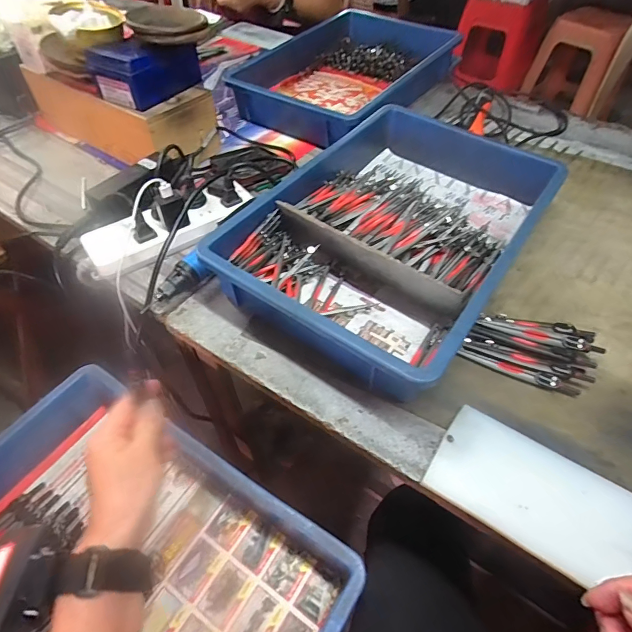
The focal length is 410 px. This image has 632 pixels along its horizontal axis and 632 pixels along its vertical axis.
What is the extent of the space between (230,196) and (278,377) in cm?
27.6

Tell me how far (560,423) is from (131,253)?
20.12 inches

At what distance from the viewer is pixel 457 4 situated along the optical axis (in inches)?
87.94

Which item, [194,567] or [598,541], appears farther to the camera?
[194,567]

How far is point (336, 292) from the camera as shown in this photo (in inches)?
19.96

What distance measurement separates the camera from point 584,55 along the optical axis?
1953mm

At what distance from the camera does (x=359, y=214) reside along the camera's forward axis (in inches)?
19.82

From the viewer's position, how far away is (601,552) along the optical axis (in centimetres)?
32.5

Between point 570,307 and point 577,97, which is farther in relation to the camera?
point 577,97

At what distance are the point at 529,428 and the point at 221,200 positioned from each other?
467 millimetres

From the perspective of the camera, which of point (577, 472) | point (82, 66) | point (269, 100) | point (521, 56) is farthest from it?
point (521, 56)

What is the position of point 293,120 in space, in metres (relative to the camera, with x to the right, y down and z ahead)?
(-0.040, -0.341, 0.717)

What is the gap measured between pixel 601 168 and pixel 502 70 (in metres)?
1.734

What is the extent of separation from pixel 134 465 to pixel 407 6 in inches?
95.69

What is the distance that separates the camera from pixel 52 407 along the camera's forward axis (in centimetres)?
52.4

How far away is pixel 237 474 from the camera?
465 millimetres

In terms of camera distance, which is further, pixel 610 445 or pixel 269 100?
pixel 269 100

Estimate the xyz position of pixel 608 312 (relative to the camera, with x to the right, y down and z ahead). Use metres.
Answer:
(0.355, -0.004, 0.499)

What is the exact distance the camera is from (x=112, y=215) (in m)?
0.568

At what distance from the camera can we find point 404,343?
45.9 centimetres

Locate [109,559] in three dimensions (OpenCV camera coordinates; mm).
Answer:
(-136, 160, 271)

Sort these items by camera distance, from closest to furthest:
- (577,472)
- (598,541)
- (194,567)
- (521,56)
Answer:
(598,541), (577,472), (194,567), (521,56)

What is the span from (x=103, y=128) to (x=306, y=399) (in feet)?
1.872
